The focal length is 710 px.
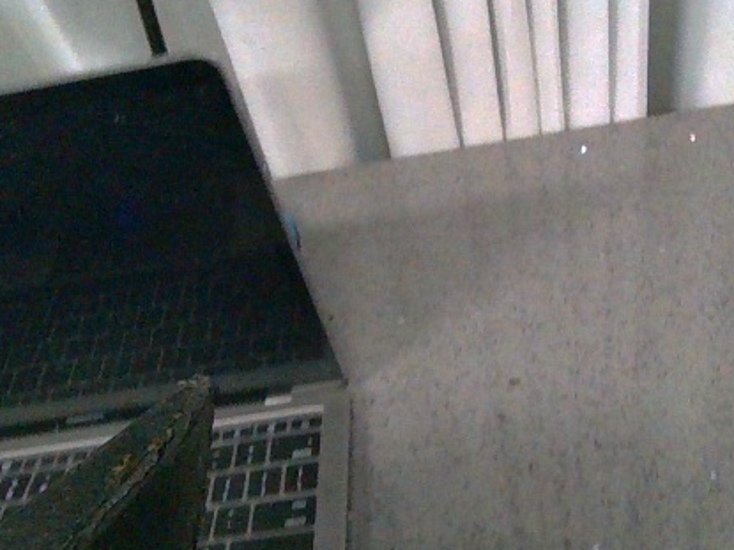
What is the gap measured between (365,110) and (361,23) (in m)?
0.086

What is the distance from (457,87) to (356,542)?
0.346 metres

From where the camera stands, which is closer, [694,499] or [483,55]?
[694,499]

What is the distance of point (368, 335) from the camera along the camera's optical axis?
0.439m

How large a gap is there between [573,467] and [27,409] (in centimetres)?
30.3

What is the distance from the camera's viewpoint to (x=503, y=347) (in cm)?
40.6

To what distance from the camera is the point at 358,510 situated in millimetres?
352

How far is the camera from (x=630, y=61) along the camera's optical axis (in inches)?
20.27

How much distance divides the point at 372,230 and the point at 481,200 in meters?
0.084

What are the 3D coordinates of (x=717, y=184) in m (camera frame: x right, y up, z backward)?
(0.246, 0.063, -0.470)

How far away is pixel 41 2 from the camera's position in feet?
1.622

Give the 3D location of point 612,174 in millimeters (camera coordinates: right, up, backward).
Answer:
(182, 74, -503)

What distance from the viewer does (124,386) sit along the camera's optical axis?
40.7 cm

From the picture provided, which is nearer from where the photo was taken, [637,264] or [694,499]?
[694,499]

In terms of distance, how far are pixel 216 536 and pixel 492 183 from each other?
0.312m

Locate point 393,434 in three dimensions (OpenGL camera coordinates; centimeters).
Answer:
(1.5, -8.4, -37.9)

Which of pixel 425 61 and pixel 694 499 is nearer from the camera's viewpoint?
pixel 694 499

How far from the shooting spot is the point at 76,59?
1.710 ft

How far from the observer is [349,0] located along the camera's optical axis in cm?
52.6

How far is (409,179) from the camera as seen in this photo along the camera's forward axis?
554mm

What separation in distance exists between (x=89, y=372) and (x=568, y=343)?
0.265m

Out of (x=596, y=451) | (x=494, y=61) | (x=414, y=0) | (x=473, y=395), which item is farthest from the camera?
(x=494, y=61)

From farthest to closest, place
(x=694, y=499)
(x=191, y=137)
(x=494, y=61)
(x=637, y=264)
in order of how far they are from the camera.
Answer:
(x=494, y=61), (x=637, y=264), (x=694, y=499), (x=191, y=137)
